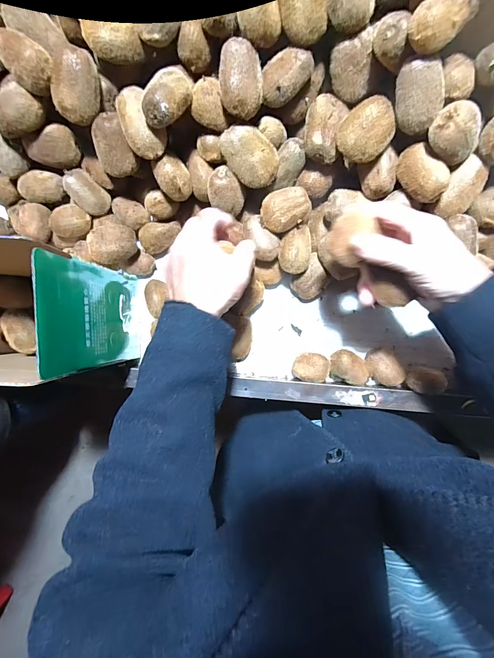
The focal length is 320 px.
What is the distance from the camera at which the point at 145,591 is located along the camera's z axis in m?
0.22

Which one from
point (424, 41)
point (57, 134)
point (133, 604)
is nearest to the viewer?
point (133, 604)

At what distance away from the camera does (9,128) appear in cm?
38.0

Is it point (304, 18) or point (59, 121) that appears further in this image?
point (59, 121)

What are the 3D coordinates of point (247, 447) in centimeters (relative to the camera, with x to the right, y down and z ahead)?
(0.0, 18.7, 50.4)

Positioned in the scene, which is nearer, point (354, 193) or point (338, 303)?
point (354, 193)

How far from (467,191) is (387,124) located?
0.397ft

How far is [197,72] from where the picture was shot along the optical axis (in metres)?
0.37

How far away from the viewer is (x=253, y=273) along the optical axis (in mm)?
464

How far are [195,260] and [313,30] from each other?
26.4 cm

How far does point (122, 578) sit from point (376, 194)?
468 millimetres

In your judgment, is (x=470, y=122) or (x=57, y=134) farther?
(x=57, y=134)

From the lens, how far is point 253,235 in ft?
1.39

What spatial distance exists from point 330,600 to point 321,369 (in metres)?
0.32

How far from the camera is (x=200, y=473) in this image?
0.30 metres

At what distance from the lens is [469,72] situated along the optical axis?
319 mm

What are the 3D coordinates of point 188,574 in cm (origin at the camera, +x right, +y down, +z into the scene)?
(-3.9, 16.3, 21.1)

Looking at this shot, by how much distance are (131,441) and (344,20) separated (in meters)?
0.46

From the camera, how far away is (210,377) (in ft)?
1.04

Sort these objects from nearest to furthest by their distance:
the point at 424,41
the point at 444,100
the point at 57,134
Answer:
the point at 424,41 → the point at 444,100 → the point at 57,134

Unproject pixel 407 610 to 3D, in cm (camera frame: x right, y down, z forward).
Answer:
(8.5, 14.9, 16.9)

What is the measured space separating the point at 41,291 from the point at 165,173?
0.21 m

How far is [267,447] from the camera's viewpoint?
0.47m
